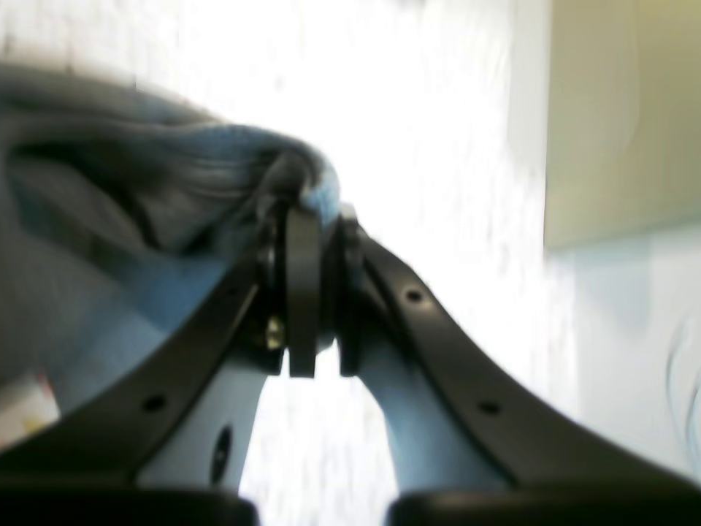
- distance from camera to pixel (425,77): 43 centimetres
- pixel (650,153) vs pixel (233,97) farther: pixel (650,153)
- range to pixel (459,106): 45 centimetres
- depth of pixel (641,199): 39 centimetres
